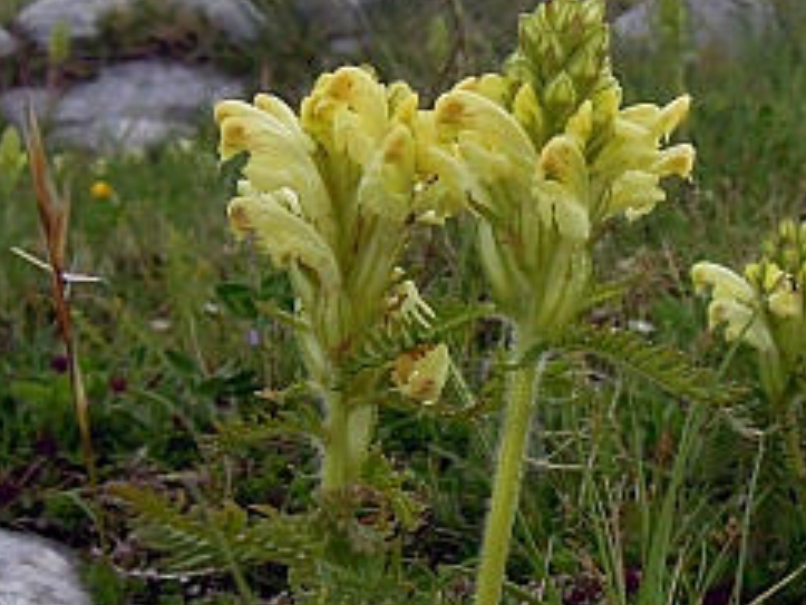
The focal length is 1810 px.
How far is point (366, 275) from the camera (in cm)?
30.8
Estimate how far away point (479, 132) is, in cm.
29.1
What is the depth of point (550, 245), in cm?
29.7
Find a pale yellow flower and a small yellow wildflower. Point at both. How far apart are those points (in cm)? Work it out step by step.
Pale yellow flower: pixel (339, 225), depth: about 31.0 cm
Small yellow wildflower: pixel (550, 162), depth: about 28.5 cm
Difference in the image plane: about 3.7 cm
Depth difference = 31.0 - 28.5 = 2.5 cm
Distance = sqrt(difference in the image plane^2 + depth difference^2) = sqrt(3.7^2 + 2.5^2) = 4.5 cm
